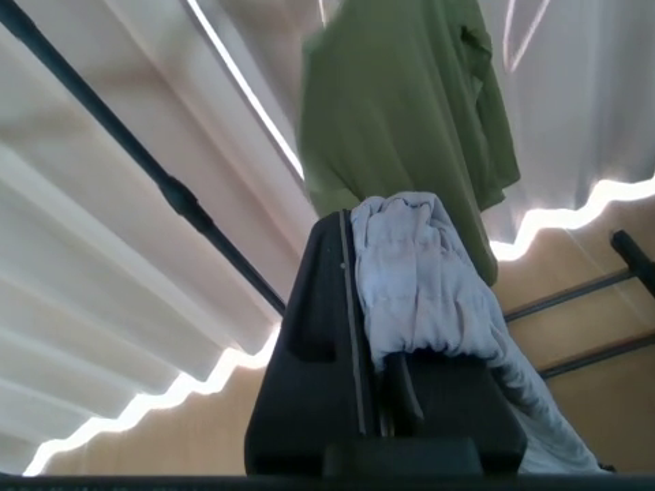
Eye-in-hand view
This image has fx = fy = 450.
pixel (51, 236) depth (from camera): 0.879 meters
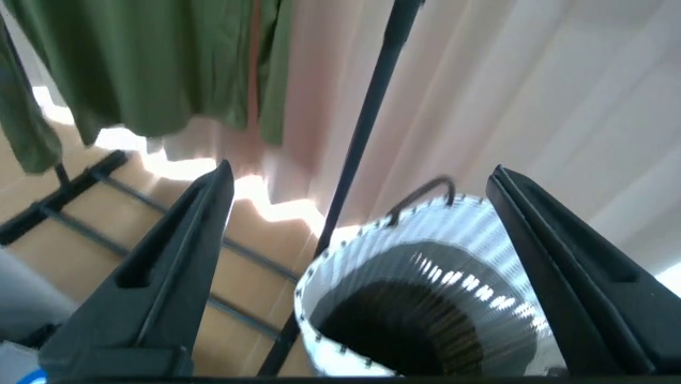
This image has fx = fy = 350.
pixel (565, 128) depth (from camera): 0.631 meters
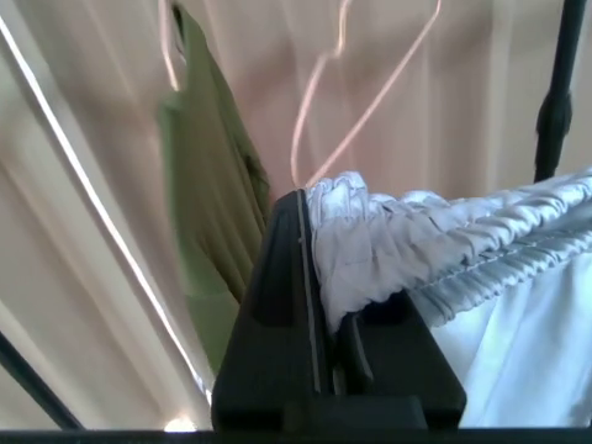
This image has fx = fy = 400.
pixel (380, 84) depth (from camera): 0.665 meters
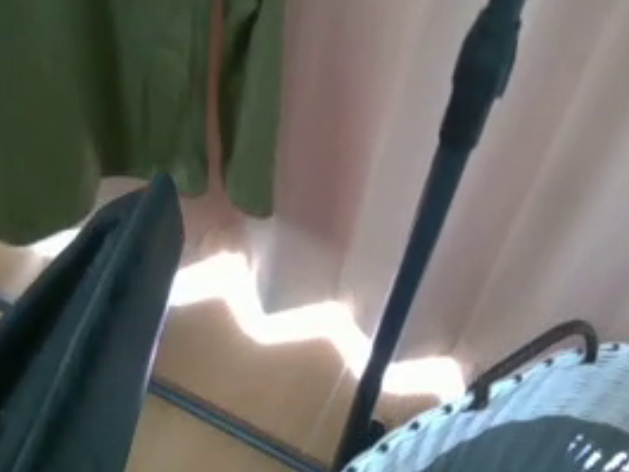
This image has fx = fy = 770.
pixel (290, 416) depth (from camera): 1.086 meters
